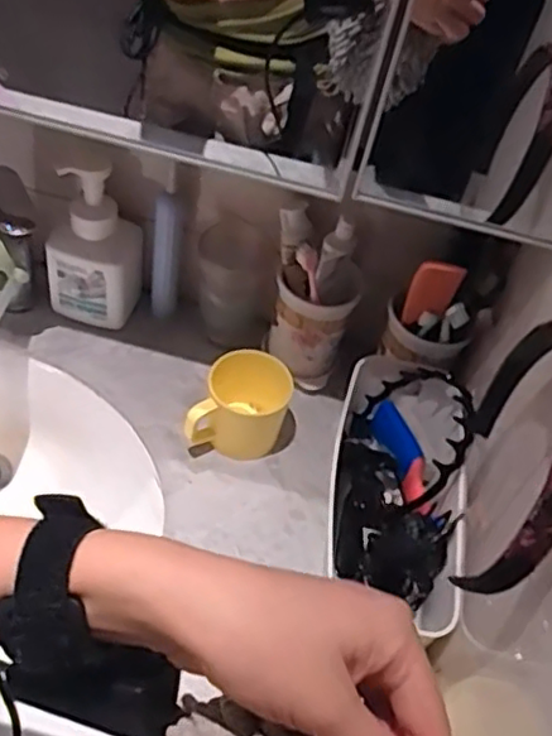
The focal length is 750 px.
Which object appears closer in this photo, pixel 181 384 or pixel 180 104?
pixel 181 384

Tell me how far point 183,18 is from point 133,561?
2.892 ft

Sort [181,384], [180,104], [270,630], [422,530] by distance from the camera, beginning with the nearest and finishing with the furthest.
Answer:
[270,630]
[422,530]
[181,384]
[180,104]

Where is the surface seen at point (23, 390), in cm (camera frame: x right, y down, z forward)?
(-28.5, 2.6, 82.9)

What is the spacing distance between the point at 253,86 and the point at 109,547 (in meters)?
0.853

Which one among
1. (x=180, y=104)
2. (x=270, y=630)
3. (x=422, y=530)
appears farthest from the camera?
(x=180, y=104)

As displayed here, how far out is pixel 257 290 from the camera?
2.501 ft

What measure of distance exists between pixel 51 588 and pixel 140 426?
47.9 centimetres

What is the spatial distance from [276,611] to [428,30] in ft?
2.203

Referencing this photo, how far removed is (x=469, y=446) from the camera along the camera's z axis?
62.6cm

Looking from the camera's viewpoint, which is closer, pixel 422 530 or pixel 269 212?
pixel 422 530

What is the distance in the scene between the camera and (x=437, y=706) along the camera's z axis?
278 millimetres

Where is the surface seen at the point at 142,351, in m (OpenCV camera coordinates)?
(-0.142, -0.016, 0.780)

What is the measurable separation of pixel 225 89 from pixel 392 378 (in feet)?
1.686

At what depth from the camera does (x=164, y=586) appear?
0.260 meters

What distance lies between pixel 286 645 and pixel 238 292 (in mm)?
531

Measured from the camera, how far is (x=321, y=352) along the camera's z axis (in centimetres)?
76.4

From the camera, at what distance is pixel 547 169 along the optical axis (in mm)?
601

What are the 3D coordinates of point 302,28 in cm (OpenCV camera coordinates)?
(3.0, -42.8, 95.7)

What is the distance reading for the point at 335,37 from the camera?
2.832 feet

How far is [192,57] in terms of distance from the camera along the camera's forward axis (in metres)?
1.012

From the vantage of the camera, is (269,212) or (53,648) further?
(269,212)

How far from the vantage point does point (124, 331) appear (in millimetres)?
800
